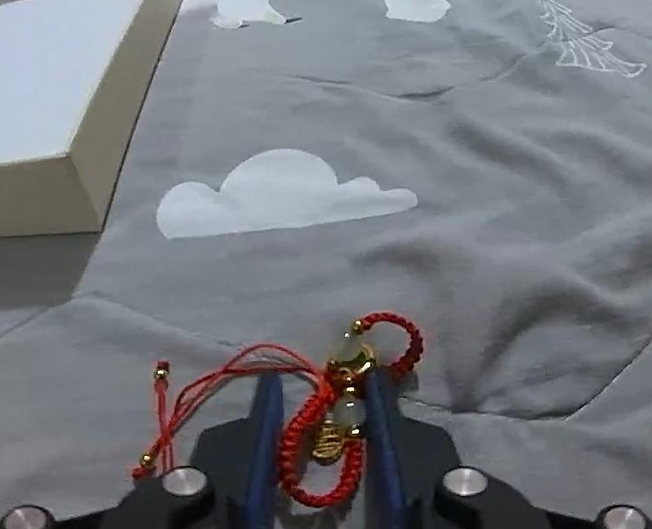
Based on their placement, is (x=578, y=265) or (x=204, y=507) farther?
(x=578, y=265)

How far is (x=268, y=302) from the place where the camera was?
14.5cm

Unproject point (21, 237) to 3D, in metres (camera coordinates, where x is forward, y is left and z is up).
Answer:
(0.161, 0.105, 0.009)

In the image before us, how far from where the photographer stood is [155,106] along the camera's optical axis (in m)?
0.200

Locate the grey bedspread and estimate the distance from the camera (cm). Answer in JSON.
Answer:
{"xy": [491, 161], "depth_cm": 17.4}

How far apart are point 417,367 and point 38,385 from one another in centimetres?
10.3

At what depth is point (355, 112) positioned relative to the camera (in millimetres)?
192

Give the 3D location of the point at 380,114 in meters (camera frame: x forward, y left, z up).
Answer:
(0.191, -0.021, 0.056)

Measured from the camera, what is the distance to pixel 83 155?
146 mm

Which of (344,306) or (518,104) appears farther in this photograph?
(518,104)

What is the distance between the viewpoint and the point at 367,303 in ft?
0.471

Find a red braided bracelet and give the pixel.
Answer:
[330,436]

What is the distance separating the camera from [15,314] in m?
0.143

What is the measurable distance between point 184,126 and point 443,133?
9.7 centimetres

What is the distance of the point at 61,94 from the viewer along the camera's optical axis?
0.210 meters

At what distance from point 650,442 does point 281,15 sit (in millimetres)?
235

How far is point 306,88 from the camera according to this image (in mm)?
202

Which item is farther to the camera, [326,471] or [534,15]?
[534,15]

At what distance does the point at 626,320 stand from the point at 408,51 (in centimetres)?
14.4
